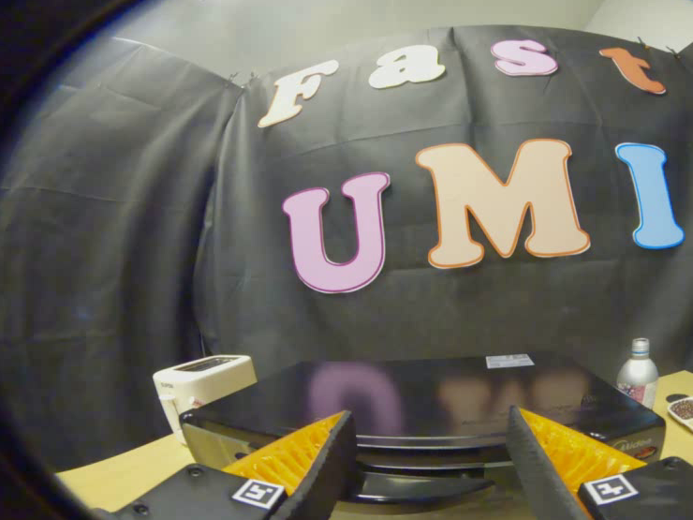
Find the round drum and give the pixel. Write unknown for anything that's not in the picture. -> unknown
Compute the depth of the white toaster at pixel (201, 382) in camera coordinates. [millimeters]
Write unknown for anything that's not in the picture. -> It's 440 millimeters away.
Tell me if the point at (586, 150) is nearer to the camera than 200 millimeters. -> Nope
